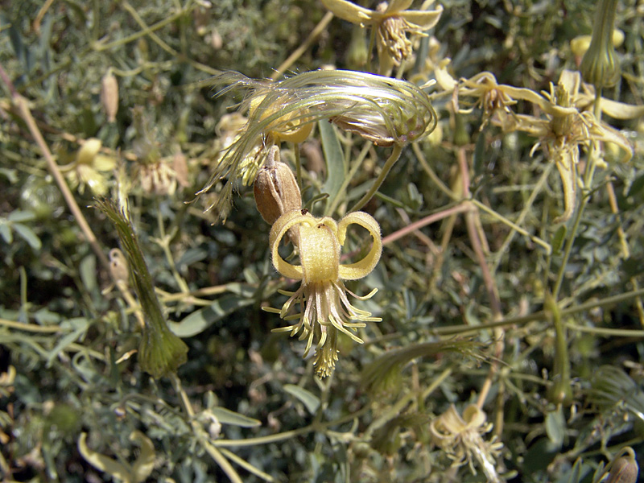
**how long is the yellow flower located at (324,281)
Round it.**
About 3 cm.

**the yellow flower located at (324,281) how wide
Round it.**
About 2 cm.

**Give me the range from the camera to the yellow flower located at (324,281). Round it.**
About 13 cm.

